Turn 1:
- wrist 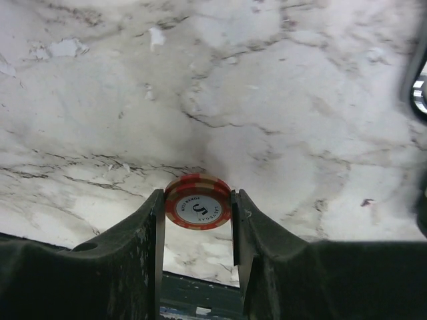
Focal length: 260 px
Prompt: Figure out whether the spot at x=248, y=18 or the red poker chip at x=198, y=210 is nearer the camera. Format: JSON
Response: {"result": "spot at x=248, y=18"}

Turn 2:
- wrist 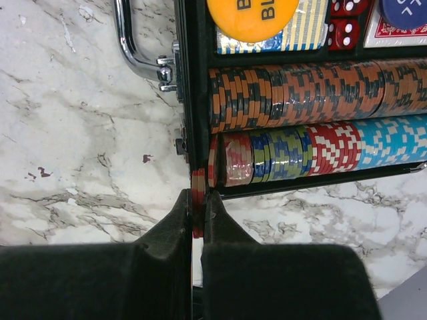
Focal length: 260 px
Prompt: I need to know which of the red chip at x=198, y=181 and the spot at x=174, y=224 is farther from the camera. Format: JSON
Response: {"result": "red chip at x=198, y=181"}

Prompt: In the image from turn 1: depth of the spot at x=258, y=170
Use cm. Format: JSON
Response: {"result_cm": 16}

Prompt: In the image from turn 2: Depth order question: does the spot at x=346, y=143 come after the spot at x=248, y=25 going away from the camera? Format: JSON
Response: {"result": true}

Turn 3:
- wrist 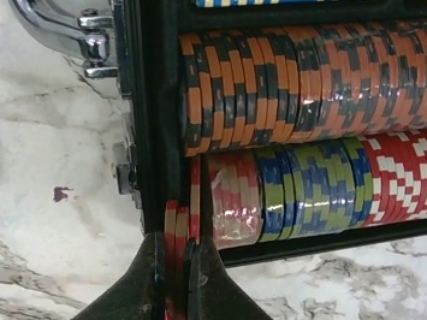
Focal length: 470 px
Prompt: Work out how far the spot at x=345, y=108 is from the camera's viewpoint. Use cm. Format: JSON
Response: {"result_cm": 15}

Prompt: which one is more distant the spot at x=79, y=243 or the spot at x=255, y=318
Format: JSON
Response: {"result": "spot at x=79, y=243"}

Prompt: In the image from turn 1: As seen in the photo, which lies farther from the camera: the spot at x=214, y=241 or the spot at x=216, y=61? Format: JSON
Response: {"result": "spot at x=214, y=241"}

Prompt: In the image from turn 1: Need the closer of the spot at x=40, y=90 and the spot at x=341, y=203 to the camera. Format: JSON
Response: {"result": "spot at x=40, y=90"}

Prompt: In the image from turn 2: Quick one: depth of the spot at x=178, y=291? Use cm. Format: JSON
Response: {"result_cm": 7}

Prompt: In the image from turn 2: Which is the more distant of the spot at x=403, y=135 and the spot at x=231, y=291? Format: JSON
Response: {"result": "spot at x=403, y=135"}

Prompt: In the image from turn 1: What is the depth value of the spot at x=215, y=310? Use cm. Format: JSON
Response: {"result_cm": 28}

